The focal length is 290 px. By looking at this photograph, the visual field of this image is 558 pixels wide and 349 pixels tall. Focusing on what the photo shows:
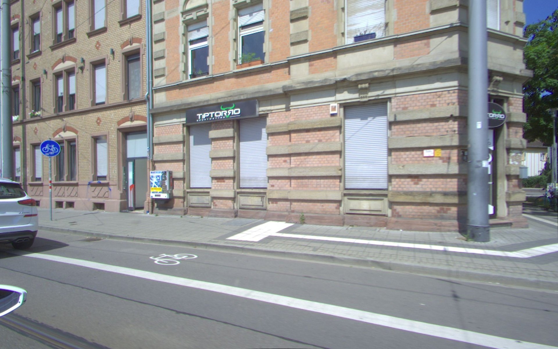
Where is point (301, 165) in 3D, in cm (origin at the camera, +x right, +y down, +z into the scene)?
(67, -41, 867)

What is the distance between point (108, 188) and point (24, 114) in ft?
27.1

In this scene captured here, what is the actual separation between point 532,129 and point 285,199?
18.5 m

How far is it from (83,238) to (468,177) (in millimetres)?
10310

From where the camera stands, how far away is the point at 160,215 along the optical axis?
10848mm

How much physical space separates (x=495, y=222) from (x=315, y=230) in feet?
15.3

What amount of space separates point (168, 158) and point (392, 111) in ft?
27.0

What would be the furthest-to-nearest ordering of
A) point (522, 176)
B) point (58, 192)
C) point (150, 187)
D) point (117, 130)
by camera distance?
point (58, 192) > point (117, 130) > point (150, 187) > point (522, 176)

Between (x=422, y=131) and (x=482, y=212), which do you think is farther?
(x=422, y=131)

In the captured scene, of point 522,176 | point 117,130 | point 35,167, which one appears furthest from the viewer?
point 35,167

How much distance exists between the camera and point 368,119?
26.5 ft

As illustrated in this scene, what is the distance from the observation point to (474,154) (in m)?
6.07

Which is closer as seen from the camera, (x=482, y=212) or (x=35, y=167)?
(x=482, y=212)

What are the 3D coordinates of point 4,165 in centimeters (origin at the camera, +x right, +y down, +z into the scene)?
(-1634, -81, 1695)

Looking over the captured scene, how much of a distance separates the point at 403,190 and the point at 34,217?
28.3 ft

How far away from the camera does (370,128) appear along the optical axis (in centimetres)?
806

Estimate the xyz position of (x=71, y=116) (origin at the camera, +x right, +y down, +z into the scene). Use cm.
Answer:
(-1015, -297, 1394)

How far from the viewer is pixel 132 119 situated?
1206 cm

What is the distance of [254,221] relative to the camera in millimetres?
9138

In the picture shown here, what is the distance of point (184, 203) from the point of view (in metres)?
10.9

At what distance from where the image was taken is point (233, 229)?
25.8 ft

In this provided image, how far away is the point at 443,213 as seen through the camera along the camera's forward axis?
7073mm

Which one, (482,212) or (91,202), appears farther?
(91,202)
